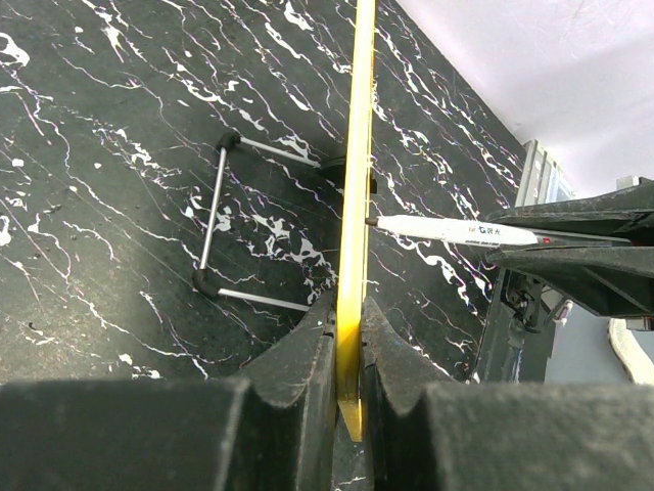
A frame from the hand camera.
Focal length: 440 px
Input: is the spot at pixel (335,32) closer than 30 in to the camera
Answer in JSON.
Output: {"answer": true}
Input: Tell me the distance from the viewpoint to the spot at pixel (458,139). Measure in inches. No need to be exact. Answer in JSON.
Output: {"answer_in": 26}
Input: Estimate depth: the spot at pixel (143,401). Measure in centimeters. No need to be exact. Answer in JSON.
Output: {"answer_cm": 3}
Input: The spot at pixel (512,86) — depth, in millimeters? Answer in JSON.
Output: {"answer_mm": 737}
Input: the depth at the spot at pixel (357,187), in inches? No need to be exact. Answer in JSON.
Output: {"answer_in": 5}
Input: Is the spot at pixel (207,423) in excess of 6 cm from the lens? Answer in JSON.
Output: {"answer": false}
